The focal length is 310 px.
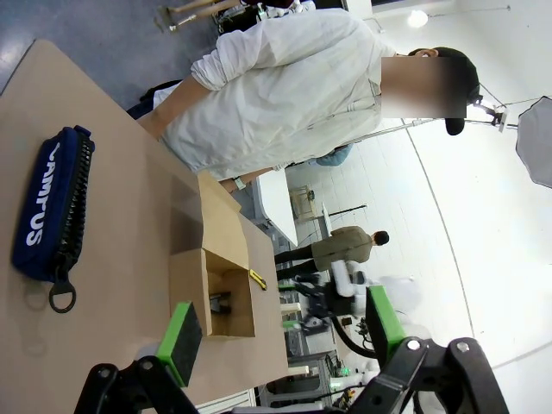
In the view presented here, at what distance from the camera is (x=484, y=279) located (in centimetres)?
355.4

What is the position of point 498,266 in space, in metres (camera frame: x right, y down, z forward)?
(3.041, 0.765, 3.514)

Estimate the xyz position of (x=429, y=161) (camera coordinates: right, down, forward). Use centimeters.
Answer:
(232.6, -76.8, 438.3)

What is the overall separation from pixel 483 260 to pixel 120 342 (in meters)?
4.483

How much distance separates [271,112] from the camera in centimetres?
73.3

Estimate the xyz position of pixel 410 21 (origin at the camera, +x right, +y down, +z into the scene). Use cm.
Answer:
(236.4, -340.8, 450.2)

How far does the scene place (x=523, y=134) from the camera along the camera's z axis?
1112 mm

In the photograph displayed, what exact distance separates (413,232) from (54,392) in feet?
14.680

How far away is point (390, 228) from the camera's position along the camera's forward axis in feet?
14.126

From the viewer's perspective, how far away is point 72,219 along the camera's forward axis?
31.1cm

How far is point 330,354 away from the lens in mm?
2740

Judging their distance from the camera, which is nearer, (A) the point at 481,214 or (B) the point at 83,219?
(B) the point at 83,219

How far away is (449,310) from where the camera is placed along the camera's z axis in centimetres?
362.5

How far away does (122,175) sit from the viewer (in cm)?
55.3

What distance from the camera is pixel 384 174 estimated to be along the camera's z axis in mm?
4593

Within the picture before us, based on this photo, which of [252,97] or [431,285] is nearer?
[252,97]

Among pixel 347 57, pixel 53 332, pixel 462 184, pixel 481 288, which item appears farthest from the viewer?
pixel 462 184

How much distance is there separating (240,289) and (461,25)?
19.539 feet

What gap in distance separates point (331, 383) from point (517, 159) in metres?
4.225

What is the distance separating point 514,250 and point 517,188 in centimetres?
95.1

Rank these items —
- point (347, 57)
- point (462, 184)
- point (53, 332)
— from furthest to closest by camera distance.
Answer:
point (462, 184)
point (347, 57)
point (53, 332)

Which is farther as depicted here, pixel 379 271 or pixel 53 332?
pixel 379 271

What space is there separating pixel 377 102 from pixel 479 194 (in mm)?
4175
